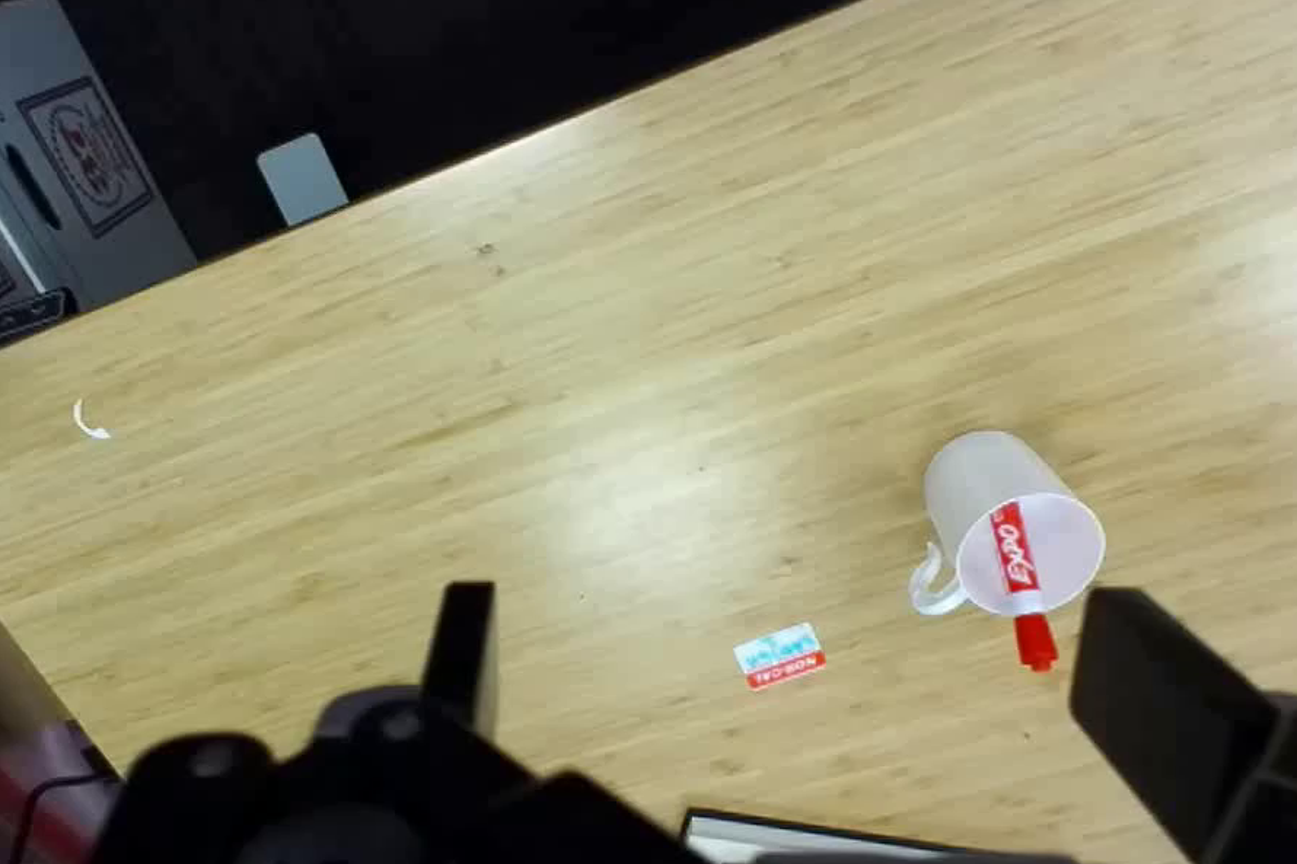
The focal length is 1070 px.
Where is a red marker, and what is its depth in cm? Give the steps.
Pixel: (1004, 520)
Edges: (1001, 505), (1042, 671)
Apparent size = √((1042 - 1001)² + (671 - 505)²) = 171 px
Real size ≈ 8.7 cm
Depth = focal length · real size / apparent size = 1070 · 8.7 / 171 = 54.4 cm
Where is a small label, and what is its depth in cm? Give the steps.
Pixel: (784, 656)
Edges: (741, 669), (818, 643)
Apparent size = √((818 - 741)² + (669 - 643)²) = 81 px
Real size ≈ 5.2 cm
Depth = focal length · real size / apparent size = 1070 · 5.2 / 81 = 68.7 cm
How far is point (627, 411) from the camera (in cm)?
60.4
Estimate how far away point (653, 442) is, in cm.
61.4
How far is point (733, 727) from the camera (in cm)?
71.8
